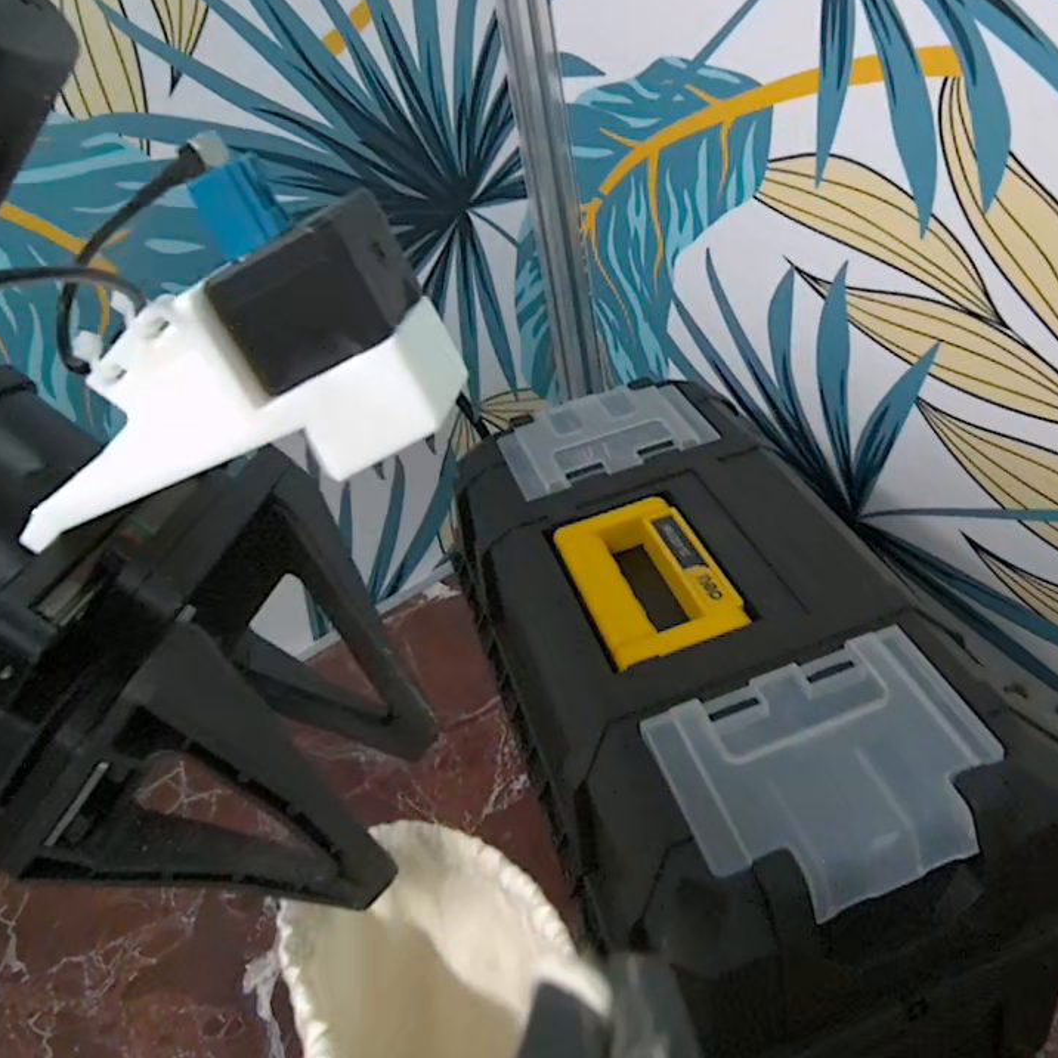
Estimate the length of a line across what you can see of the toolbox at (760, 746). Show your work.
True size ≈ 20.1 cm
Edges: (558, 849), (958, 646)
Size in pixels = √((958 - 558)² + (849 - 646)²) = 449 px
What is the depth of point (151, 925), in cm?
61.3
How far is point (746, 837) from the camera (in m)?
0.39
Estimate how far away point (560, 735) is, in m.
0.47
